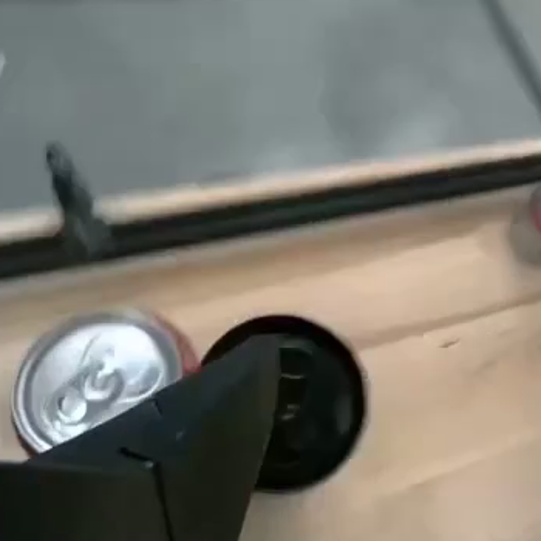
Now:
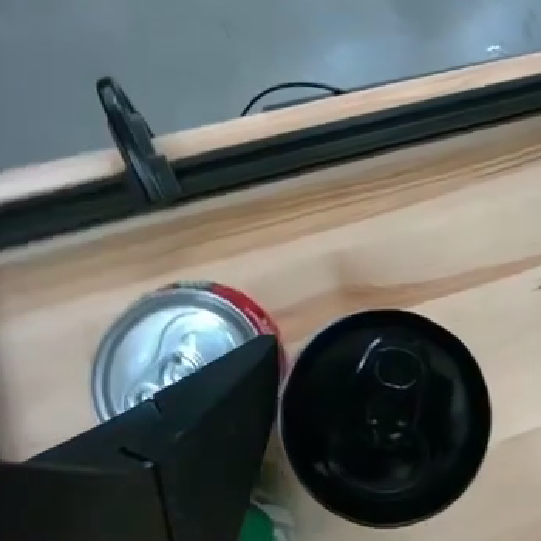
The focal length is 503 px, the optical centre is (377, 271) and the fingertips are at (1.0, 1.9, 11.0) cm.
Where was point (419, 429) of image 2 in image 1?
[306, 414]
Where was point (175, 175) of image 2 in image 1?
[111, 233]
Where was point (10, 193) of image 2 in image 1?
out of view
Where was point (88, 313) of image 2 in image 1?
[10, 354]
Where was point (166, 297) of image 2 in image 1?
[92, 317]
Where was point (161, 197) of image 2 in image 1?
[95, 252]
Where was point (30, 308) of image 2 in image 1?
out of view
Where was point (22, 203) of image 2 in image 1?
out of view
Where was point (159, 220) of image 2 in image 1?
[90, 275]
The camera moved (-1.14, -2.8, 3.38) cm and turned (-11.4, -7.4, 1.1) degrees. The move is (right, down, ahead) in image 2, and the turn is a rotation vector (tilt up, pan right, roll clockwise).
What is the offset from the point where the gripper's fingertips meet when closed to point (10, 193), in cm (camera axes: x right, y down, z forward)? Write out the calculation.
Match in image 1: out of view, so can't triangulate
Estimated depth ≈ 26.8 cm
Right of the camera ≈ -19.8 cm
Down from the camera ≈ -4.2 cm
Offset = (right, down, depth) − fingertips = (-19.8, -4.2, 26.8) − (1.0, 1.9, 11.0) = (-20.8, -6.1, 15.8) cm
Would the fingertips close on that exact spot? no
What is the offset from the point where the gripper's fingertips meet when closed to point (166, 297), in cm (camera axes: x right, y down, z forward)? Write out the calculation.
Match in image 1: (92, 317)
Lens distortion: small
Corrected for the turn = (92, 317) rotated by (11.4, 7.4, -1.1) degrees = (172, 221)
Disparity in y = 221 − 297 = -76 px
Pixels from centre = 221 − 271 = -50 px
Depth = (focal length × move down − pixels from centre × move ahead) ÷ disparity = (503 × (-2.8) − (-50) × 3.38) ÷ (-76) = (-1408.4 − (-169)) ÷ (-76) = -1239.4 ÷ (-76) = 16.3 cm
Right of the camera = (x − centre x) × depth ÷ focal length = (166 − 377) × 16.3 ÷ 503 = -6.8 cm
Down from the camera = (y − centre y) × depth ÷ focal length = (297 − 271) × 16.3 ÷ 503 = 0.8 cm
Offset = (right, down, depth) − fingertips = (-6.8, 0.8, 16.3) − (1.0, 1.9, 11.0) = (-7.8, -1.1, 5.3) cm
Would the fingertips close on that exact spot? no
